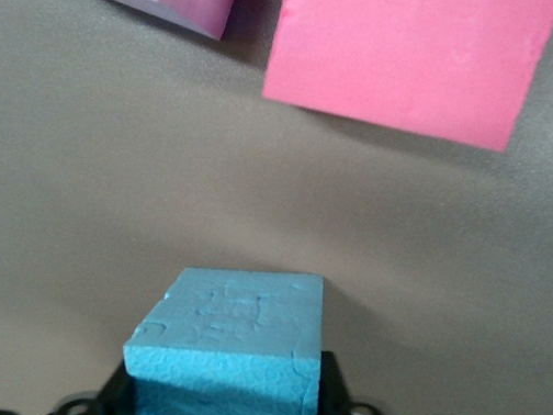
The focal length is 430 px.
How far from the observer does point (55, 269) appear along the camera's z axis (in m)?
0.19

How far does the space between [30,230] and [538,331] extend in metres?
0.22

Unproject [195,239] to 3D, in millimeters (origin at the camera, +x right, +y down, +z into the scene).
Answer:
(-34, 14, 180)

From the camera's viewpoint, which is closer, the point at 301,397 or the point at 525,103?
the point at 301,397

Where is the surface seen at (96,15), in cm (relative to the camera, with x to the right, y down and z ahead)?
(-7.0, -7.4, 16.2)

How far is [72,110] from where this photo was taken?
0.17 m

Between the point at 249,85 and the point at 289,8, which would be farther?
the point at 249,85

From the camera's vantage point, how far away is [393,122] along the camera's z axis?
0.339 feet

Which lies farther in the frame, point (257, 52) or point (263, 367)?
point (257, 52)

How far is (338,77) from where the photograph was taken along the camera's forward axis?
0.10 m

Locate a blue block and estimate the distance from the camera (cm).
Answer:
[227, 367], 12.1 cm

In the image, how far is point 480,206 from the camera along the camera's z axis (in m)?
0.16

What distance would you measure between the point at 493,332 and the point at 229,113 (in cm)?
13.9

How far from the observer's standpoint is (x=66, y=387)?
0.676 feet

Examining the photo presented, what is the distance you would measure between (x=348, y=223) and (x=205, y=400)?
0.280 feet

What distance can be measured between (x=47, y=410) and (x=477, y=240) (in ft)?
0.73

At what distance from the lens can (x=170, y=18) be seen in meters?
0.14

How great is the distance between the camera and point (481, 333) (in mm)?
176
